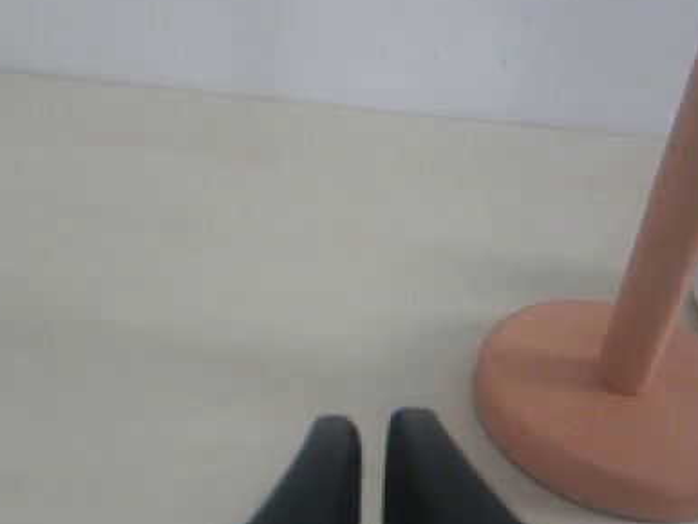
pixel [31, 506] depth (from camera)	0.337 m
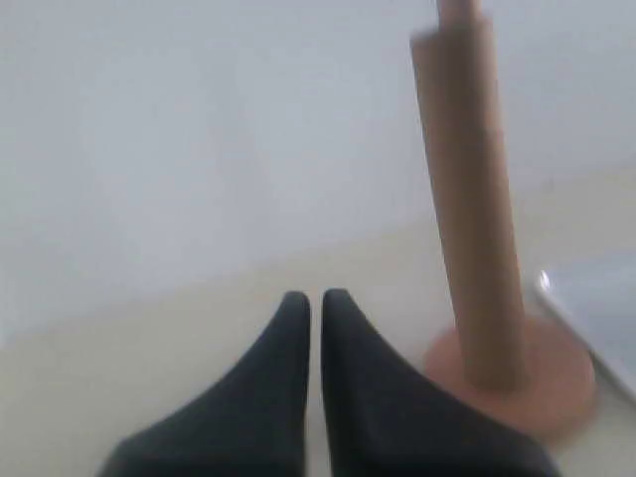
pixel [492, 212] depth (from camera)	0.288 m
